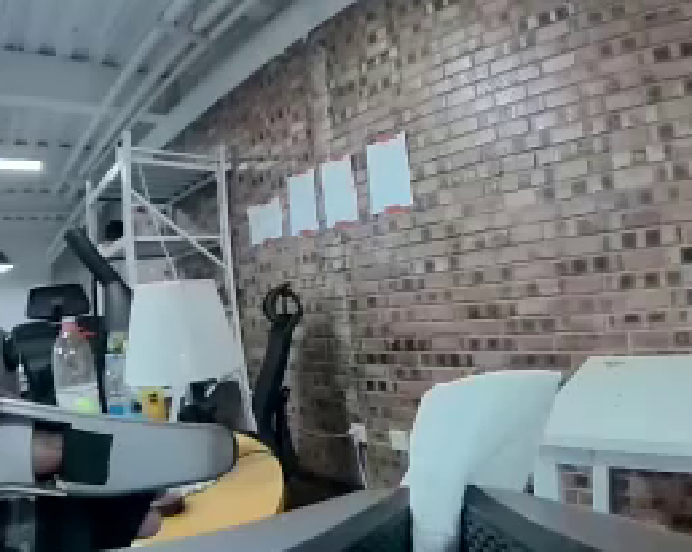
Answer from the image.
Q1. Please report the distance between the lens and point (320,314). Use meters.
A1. ~1.938 m

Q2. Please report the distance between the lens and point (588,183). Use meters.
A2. ~1.052 m

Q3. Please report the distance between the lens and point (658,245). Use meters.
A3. ~0.913 m

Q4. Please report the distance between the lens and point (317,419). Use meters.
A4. ~2.004 m

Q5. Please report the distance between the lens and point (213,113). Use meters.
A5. ~2.666 m

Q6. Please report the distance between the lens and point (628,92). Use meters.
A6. ~0.944 m

